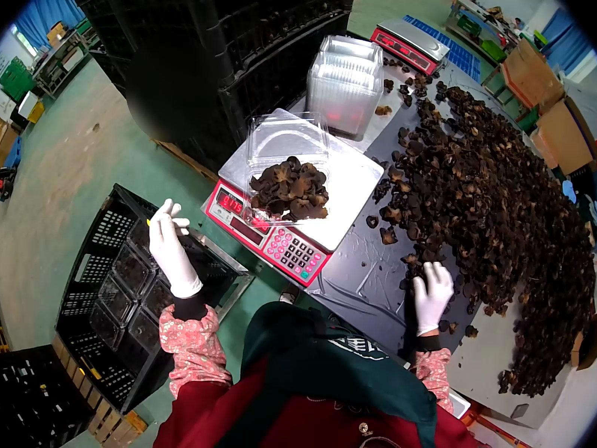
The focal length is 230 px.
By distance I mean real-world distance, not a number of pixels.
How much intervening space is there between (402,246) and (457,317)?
28.4 centimetres

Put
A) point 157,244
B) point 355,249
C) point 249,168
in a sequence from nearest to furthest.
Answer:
point 157,244 → point 249,168 → point 355,249

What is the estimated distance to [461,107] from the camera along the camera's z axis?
0.664 meters

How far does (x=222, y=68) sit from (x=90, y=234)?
56.5 cm

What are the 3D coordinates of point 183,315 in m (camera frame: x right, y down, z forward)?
(-0.178, 0.139, 0.300)

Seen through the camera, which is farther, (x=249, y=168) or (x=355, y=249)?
(x=355, y=249)

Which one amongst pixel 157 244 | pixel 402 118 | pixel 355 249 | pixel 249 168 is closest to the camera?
pixel 157 244

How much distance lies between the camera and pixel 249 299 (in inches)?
48.87

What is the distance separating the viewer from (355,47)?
514 millimetres

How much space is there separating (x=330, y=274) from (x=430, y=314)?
0.256 meters

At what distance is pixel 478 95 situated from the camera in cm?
67.7

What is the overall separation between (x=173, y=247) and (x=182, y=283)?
0.056 m

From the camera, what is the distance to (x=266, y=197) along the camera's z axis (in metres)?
0.405

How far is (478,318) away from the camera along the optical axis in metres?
0.489

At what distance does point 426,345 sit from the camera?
0.475m

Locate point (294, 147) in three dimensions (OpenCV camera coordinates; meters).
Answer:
(-0.008, -0.163, 0.472)

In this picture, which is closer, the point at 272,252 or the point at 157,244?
the point at 157,244

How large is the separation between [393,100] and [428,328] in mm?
695

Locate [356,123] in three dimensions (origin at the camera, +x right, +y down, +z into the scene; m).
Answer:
(0.152, -0.266, 0.548)

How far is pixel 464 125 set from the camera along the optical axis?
615 millimetres

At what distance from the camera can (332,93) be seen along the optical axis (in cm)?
47.7

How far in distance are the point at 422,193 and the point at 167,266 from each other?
23.37 inches
